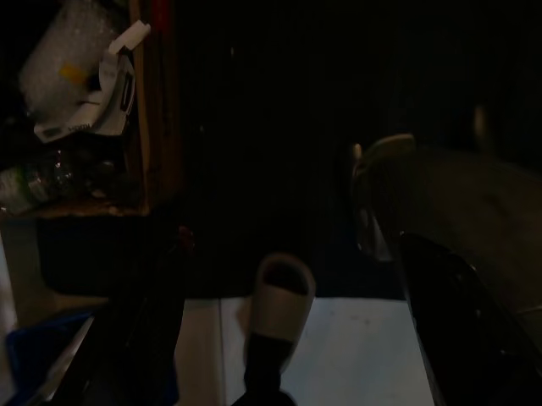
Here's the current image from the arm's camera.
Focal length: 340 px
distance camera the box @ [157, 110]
roughly 42.4 cm
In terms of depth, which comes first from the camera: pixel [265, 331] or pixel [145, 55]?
pixel [145, 55]
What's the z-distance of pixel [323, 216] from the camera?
roughly 55.3 cm
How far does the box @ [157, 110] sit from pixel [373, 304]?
roughly 46.5 cm
